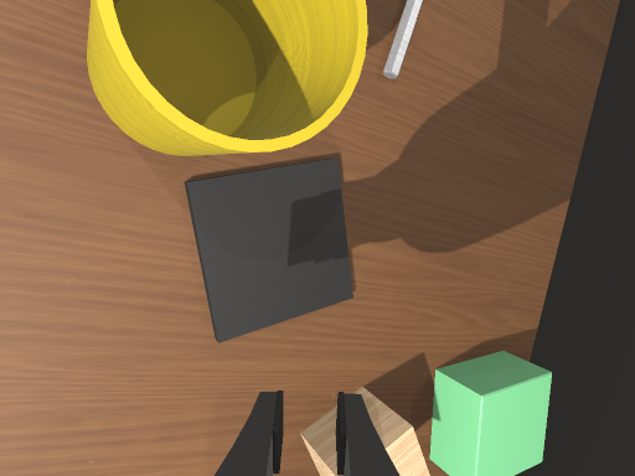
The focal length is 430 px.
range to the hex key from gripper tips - 7 inches
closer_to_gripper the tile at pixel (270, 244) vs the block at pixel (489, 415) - The tile
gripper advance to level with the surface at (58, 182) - 2 inches
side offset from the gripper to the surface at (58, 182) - 4 inches to the left
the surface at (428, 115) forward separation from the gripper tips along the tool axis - 6 inches
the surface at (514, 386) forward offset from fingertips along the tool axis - 4 inches
